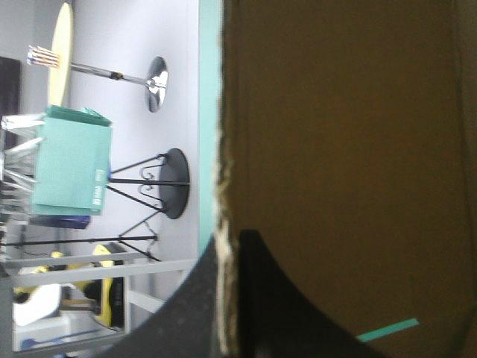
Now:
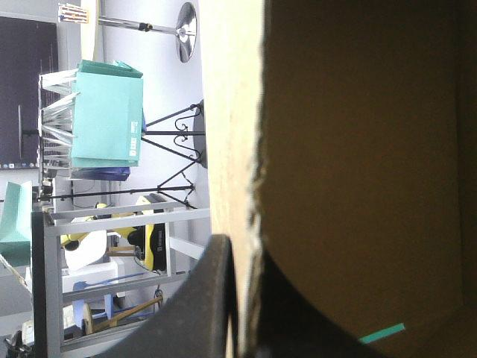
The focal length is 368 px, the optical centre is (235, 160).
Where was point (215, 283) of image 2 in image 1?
on the gripper
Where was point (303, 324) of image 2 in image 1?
on the gripper
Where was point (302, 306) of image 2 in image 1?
on the gripper
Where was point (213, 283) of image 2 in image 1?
on the gripper
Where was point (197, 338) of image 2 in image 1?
on the gripper
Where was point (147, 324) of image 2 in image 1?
on the gripper
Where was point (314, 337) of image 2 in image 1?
on the gripper
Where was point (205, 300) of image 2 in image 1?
on the gripper
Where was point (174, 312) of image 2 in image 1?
on the gripper
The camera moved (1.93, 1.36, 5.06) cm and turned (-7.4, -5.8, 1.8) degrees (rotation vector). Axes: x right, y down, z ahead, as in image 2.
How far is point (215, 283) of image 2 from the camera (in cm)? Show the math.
Same point in image 1: it moves with the camera, so can't triangulate
Depth by eye ≈ 8.4 cm
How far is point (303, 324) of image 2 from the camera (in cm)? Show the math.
Same point in image 1: it moves with the camera, so can't triangulate
Depth by eye ≈ 6.8 cm
